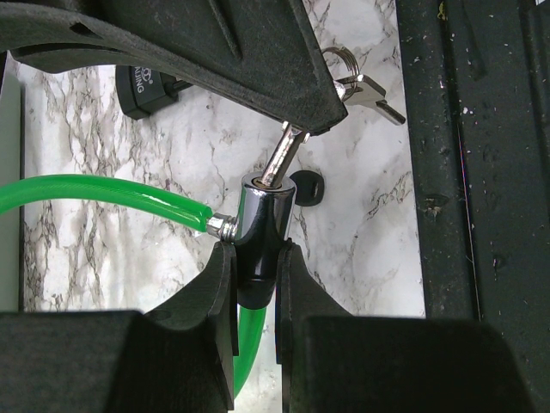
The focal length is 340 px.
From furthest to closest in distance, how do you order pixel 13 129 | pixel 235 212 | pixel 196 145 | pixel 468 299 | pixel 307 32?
pixel 13 129 > pixel 196 145 > pixel 235 212 > pixel 468 299 > pixel 307 32

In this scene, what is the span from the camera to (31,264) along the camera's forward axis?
0.374 metres

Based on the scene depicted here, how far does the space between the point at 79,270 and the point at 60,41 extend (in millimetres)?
291

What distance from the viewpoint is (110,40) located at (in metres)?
0.101

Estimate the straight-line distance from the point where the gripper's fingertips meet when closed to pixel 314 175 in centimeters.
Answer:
11.2

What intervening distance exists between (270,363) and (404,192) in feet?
0.518

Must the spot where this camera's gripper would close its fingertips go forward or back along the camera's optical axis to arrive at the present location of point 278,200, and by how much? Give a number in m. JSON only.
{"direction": "back", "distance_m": 0.026}

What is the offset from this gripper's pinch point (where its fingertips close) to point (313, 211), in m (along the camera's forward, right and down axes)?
(0.100, 0.033, -0.018)

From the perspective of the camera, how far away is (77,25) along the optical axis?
10.1 centimetres

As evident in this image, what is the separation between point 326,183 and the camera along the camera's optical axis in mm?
248

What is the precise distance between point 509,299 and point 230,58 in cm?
20.4

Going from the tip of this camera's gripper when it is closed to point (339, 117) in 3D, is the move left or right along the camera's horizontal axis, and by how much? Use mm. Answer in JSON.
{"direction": "right", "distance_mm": 26}

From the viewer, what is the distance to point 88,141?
35.6 centimetres

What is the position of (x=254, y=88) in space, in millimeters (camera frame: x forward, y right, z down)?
(105, -7, -38)

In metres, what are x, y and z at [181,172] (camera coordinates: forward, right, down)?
(0.302, -0.086, -0.034)

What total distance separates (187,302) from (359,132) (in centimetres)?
19.5

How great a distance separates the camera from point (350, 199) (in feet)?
0.787

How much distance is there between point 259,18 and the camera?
0.101 metres

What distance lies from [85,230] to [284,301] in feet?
1.076

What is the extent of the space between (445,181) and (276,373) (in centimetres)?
18.1

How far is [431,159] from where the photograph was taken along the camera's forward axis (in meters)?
0.224

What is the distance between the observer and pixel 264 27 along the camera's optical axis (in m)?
0.102

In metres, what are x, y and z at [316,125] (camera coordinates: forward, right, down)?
(0.107, 0.012, -0.027)

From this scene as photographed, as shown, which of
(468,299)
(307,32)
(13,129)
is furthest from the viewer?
(13,129)

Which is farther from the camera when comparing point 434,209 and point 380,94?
point 434,209

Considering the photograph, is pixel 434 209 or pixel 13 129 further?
pixel 13 129
